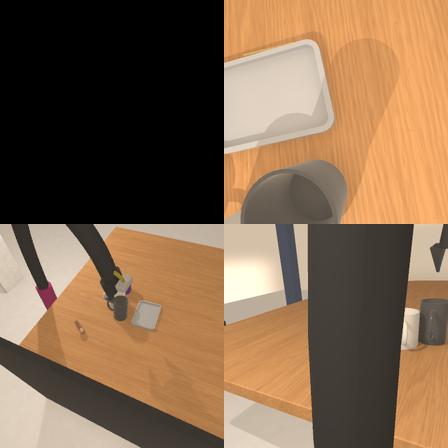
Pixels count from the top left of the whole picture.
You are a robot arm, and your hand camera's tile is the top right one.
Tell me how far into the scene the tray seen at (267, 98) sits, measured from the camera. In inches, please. About 11.0 inches.
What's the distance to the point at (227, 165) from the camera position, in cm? About 27.5 centimetres.
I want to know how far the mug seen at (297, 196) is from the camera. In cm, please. About 25.7 centimetres.
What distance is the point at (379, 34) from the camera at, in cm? About 27.9 centimetres.
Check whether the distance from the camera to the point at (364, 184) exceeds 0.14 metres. Yes.
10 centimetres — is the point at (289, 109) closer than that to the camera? No.
